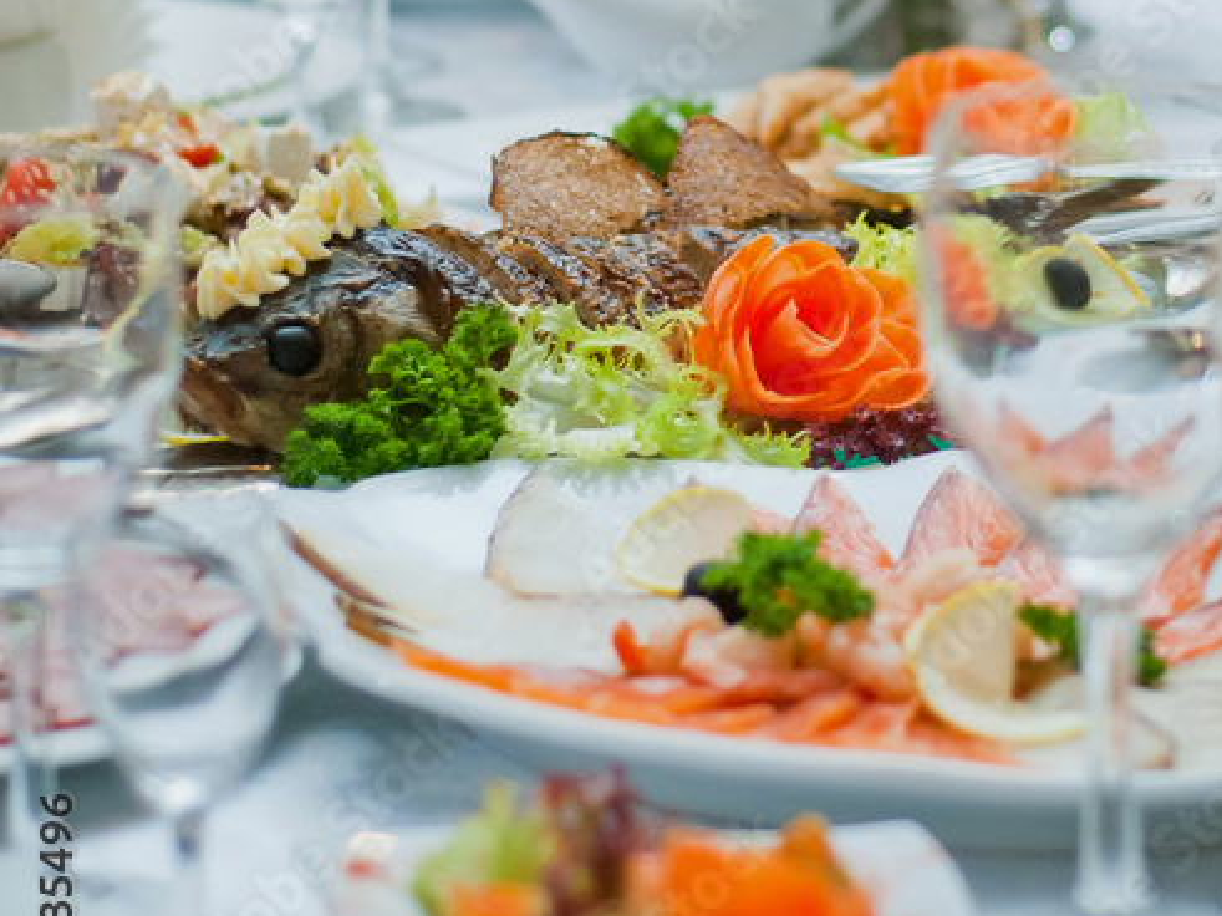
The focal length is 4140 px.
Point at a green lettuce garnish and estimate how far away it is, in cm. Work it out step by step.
Pixel: (620, 397)
Endpoints: (506, 367), (807, 441)
Span in the image = √((807 - 506)² + (441 - 367)²) = 310 px
True span ≈ 8.3 cm
Distance = focal length × true span / span in the image = 4140 × 8.3 / 310 = 110.8 cm
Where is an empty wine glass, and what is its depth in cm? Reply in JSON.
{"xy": [1101, 401], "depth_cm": 87.4}
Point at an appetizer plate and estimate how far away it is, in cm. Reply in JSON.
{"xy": [877, 782], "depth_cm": 91.9}
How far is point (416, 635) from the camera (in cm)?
97.7
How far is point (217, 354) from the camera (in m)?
1.104
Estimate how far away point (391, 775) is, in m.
0.980
